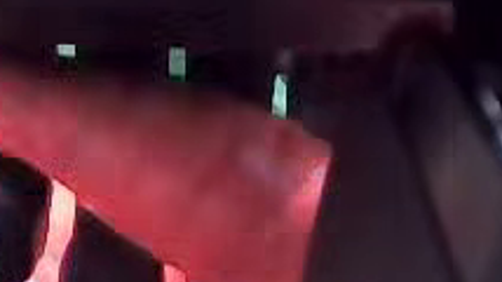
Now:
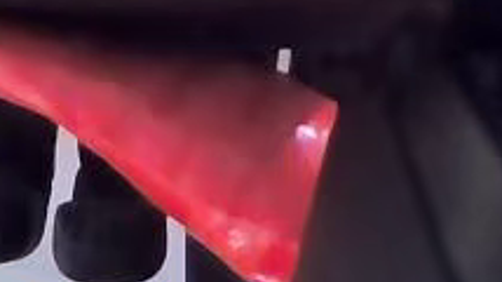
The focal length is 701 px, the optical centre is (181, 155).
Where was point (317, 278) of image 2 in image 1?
on the gripper
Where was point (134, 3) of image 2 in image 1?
on the gripper
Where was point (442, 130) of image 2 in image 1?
on the gripper
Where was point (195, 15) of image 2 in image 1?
on the gripper
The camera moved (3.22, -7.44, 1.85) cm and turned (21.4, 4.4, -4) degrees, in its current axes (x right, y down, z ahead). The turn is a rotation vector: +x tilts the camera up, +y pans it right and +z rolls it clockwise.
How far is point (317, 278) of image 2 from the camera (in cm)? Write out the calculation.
In image 1: it moves with the camera, so can't triangulate
Depth ≈ 6.1 cm
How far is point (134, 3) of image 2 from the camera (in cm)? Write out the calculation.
In image 1: it moves with the camera, so can't triangulate
Depth ≈ 6.0 cm
